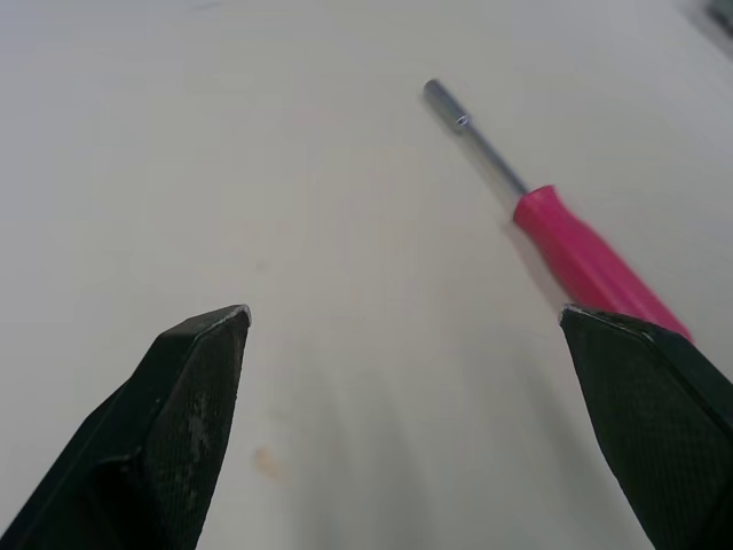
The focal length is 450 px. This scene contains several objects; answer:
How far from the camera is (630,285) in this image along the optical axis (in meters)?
0.164

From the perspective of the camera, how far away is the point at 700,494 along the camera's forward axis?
0.061 metres

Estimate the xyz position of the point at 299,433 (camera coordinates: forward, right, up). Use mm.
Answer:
(153, -24, -53)

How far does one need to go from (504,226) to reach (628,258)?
2.17 inches

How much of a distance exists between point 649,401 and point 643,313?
0.335 ft

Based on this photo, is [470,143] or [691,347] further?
[470,143]

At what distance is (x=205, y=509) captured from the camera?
2.84 inches

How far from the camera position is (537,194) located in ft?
0.622

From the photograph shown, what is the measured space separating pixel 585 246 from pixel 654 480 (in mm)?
120

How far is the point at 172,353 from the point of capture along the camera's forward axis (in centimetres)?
6.9

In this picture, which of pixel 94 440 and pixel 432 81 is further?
pixel 432 81

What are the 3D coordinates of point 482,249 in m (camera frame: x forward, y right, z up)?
(0.196, 0.049, 0.012)

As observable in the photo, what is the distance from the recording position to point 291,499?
141 millimetres

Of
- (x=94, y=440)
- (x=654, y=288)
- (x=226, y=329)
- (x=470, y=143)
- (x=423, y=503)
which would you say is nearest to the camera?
(x=94, y=440)

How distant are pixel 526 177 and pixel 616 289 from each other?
7.5 cm

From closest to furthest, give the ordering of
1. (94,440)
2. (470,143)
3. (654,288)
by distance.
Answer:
(94,440) → (654,288) → (470,143)

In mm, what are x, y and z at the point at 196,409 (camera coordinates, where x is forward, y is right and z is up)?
(69, -27, -21)

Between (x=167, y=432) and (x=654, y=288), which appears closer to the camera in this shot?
(x=167, y=432)

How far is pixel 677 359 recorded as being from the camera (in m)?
0.068

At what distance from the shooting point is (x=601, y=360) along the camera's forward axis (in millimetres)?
85

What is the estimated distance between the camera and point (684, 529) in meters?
0.064

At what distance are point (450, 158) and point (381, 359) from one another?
11.0cm
